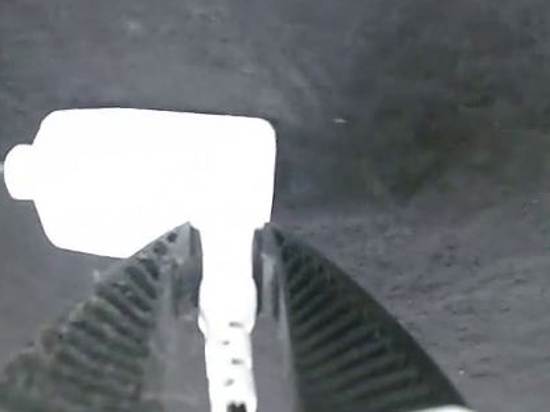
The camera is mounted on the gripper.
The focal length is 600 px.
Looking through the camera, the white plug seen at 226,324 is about 0.12 m away.
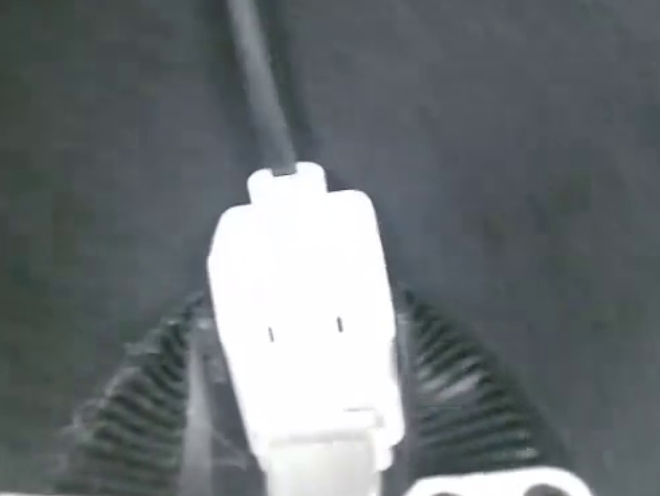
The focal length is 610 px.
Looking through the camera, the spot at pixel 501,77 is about 0.11 m away.
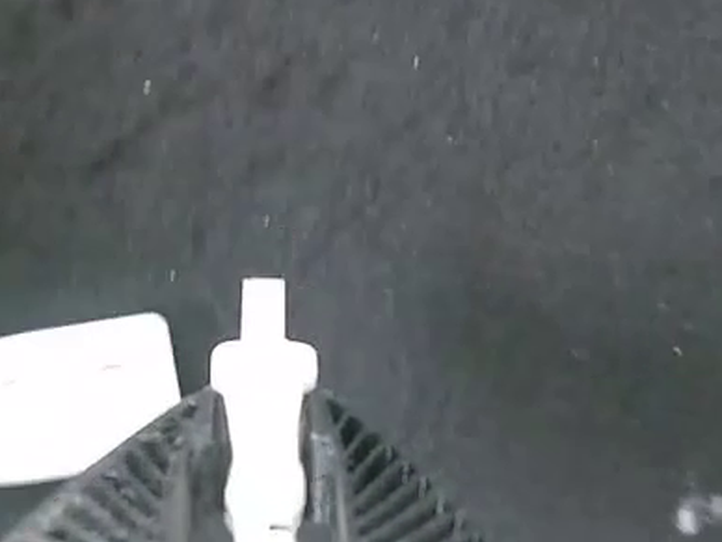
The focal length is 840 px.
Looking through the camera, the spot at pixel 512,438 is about 0.19 m away.
